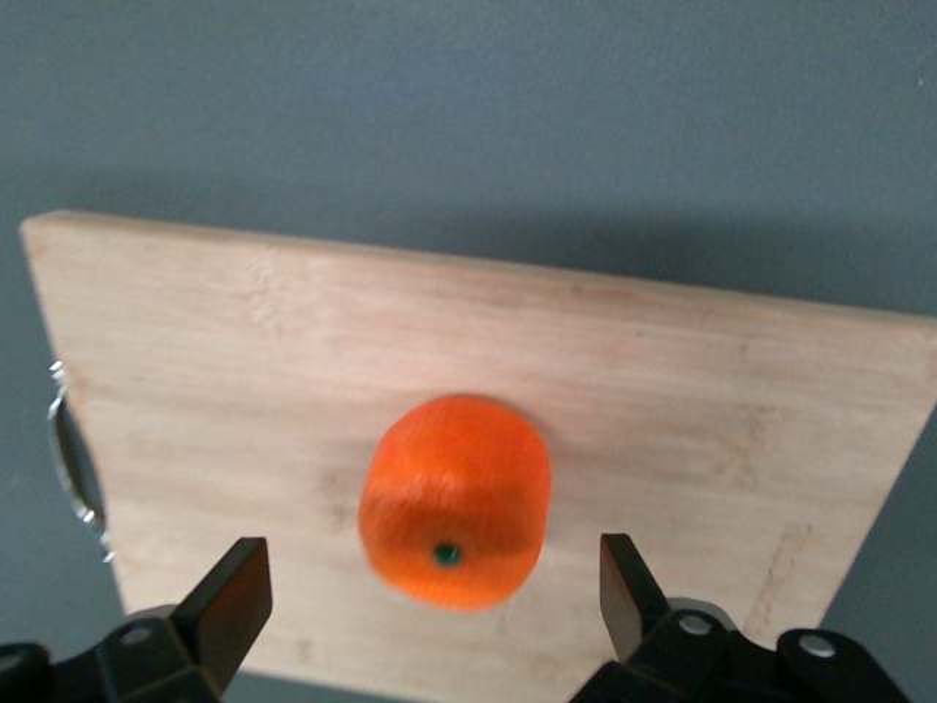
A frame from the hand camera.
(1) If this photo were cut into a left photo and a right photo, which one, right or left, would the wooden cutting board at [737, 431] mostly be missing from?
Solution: left
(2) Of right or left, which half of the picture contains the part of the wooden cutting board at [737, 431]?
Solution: right
